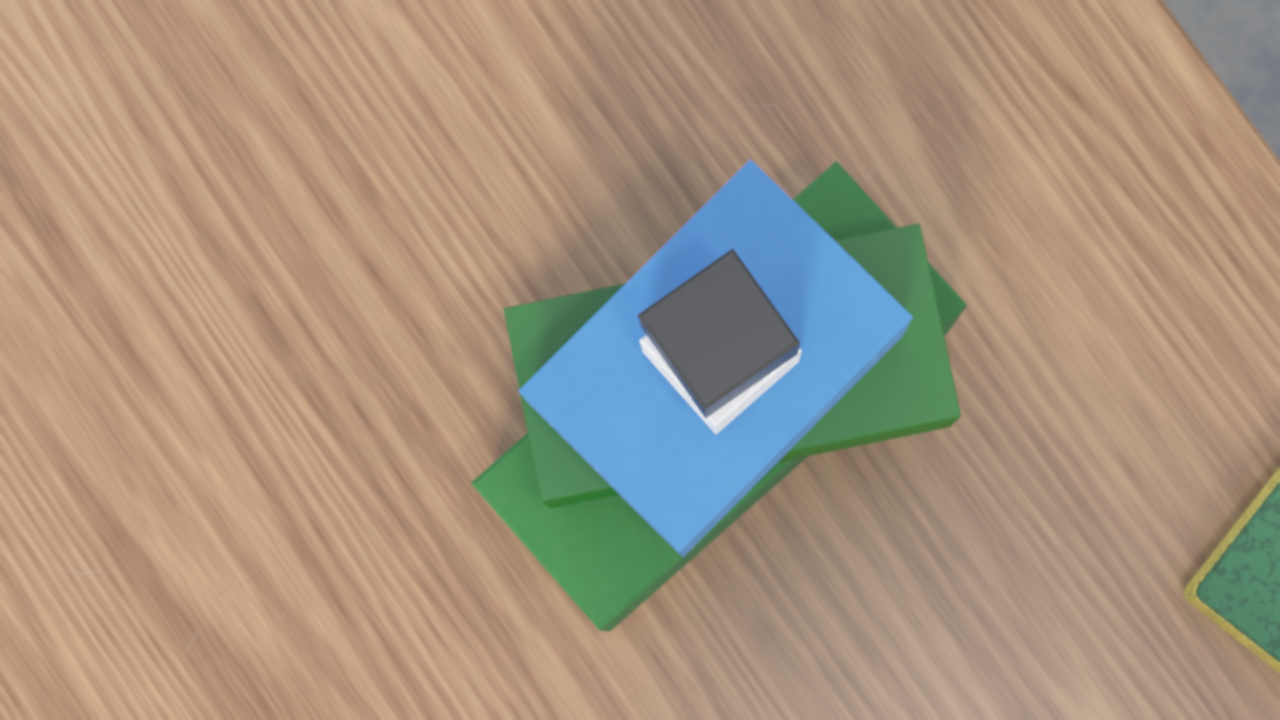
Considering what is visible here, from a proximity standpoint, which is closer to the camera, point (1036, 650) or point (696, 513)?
point (696, 513)

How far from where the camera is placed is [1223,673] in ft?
2.934

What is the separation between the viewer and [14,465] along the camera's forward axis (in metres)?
0.915

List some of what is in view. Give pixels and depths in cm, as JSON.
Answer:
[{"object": "block", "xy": [656, 418], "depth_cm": 74.3}]

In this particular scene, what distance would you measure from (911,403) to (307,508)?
22.6 centimetres

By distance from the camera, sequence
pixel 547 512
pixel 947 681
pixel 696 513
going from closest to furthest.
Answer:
pixel 696 513, pixel 547 512, pixel 947 681

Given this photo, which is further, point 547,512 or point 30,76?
point 30,76

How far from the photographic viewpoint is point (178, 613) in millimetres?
908

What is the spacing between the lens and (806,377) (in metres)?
0.743

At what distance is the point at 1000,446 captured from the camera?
0.904m

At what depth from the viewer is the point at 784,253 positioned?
0.747 m

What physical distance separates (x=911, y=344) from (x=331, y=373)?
0.219 metres

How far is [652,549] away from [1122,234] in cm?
20.2

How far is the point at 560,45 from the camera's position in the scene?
92.3cm

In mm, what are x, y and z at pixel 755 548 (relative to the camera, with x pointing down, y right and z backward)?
(62, 38, -904)

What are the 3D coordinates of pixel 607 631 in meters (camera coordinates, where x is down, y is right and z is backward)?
(0.087, -0.010, -0.880)

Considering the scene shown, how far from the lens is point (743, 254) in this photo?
747mm

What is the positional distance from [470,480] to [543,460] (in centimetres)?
12.1
